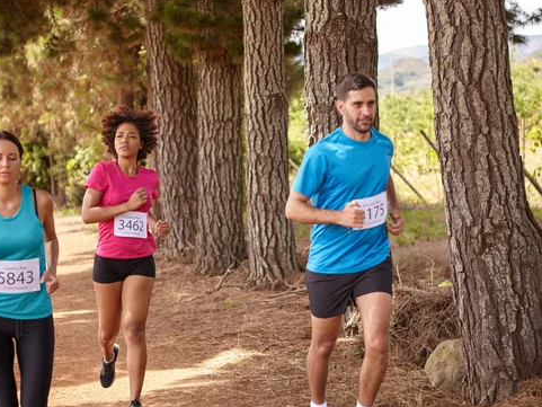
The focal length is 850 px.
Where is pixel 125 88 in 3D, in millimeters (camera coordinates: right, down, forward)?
(-2924, -2313, 17079)

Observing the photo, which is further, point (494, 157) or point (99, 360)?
point (99, 360)

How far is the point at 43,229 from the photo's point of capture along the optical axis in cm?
437

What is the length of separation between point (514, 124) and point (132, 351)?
2736mm

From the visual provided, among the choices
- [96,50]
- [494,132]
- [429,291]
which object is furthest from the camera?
[96,50]

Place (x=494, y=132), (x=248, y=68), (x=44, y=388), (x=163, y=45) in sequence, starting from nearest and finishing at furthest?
(x=44, y=388)
(x=494, y=132)
(x=248, y=68)
(x=163, y=45)

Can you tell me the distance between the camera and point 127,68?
17.0 metres

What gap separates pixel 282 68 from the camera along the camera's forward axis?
33.4 feet

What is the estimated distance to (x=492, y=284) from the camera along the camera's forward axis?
499 cm

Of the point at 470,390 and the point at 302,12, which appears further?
the point at 302,12

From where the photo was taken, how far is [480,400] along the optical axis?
511 cm

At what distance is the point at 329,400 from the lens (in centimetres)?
575

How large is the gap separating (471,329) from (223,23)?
7060 mm

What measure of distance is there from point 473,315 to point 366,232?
938 mm

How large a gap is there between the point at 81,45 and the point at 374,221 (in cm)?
1216

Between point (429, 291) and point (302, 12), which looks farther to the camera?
point (302, 12)

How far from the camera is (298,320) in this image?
8.51 m

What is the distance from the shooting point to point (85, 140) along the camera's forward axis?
24.9m

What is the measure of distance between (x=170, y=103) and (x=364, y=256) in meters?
8.93

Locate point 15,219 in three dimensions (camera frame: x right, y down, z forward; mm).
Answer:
(-1274, 79, 4239)

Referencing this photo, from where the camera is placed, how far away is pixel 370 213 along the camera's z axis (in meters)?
4.64

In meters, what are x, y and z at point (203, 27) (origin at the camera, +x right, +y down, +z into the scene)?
(-0.87, -2.27, 10.94)

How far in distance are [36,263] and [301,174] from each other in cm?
147
